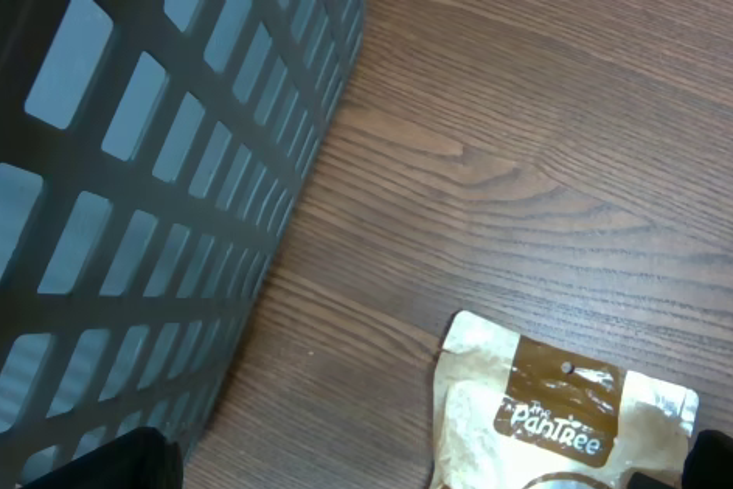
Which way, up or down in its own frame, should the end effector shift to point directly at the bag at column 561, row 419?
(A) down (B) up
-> A
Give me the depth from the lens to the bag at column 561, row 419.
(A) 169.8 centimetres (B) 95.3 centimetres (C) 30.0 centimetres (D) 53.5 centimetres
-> C
